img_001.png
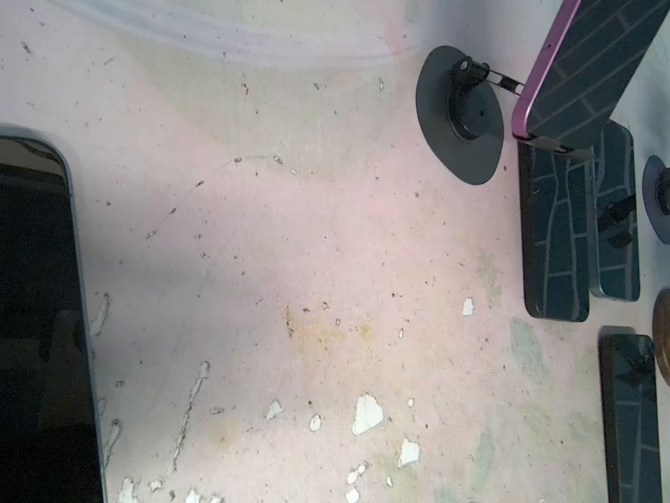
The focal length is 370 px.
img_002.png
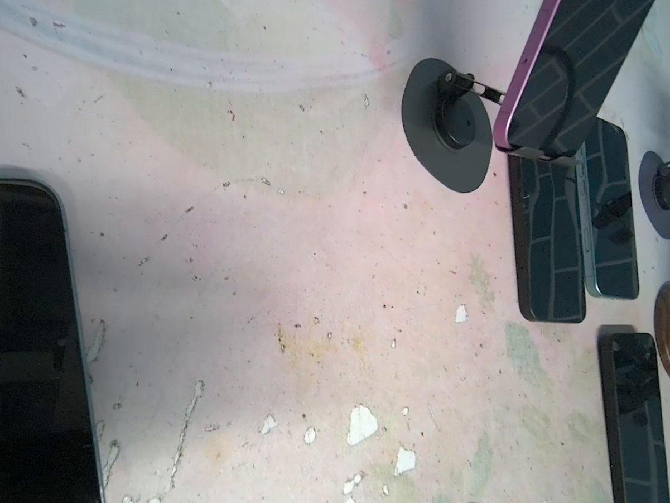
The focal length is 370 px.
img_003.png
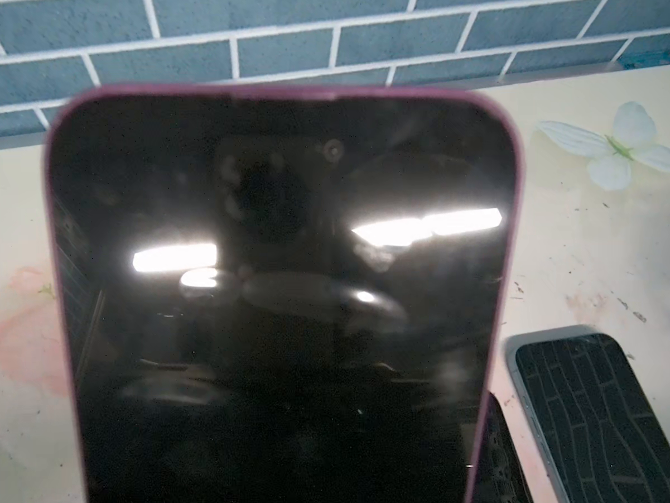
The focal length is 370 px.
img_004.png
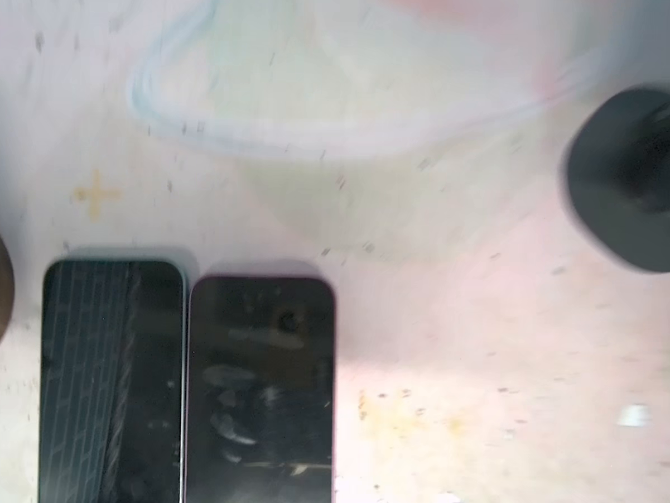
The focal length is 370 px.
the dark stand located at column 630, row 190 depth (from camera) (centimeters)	22.0
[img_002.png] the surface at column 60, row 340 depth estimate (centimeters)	11.8
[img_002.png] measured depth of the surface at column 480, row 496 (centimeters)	23.2
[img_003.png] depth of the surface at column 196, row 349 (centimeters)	5.6
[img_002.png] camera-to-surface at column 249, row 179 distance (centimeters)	18.7
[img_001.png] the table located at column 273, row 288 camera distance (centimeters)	17.3
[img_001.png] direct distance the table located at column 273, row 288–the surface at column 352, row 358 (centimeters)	5.5
